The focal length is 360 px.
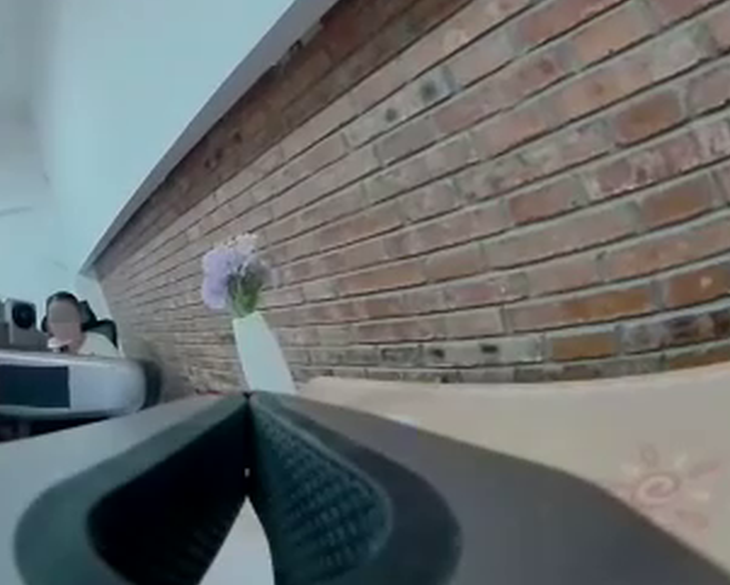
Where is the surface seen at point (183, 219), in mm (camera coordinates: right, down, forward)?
(-692, -269, 1271)

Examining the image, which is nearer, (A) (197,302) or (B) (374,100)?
(B) (374,100)

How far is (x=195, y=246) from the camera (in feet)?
4.204

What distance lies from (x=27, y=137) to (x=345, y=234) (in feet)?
11.095

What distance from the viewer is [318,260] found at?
0.899 metres

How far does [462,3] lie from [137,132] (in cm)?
105.2

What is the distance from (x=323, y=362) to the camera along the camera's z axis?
1.031m

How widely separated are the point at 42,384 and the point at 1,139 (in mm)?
3698

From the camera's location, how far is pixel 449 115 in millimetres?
587

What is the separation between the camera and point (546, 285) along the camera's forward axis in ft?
2.013

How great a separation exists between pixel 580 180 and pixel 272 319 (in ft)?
2.866

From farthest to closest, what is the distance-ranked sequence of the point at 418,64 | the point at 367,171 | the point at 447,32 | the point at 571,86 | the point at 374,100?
the point at 367,171, the point at 374,100, the point at 418,64, the point at 447,32, the point at 571,86

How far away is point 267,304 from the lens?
1.099 m

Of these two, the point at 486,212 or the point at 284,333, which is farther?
the point at 284,333

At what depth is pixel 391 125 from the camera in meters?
0.651

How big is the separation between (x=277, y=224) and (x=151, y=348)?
1657 mm

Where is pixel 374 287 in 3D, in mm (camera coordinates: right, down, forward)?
(22, -10, 827)

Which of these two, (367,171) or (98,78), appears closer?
(367,171)

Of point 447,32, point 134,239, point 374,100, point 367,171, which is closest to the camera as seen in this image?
point 447,32

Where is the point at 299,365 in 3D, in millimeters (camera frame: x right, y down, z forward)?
(-189, 222, 1112)

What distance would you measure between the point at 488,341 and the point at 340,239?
371 millimetres

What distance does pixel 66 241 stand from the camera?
90.38 inches

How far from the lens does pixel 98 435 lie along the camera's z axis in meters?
0.067
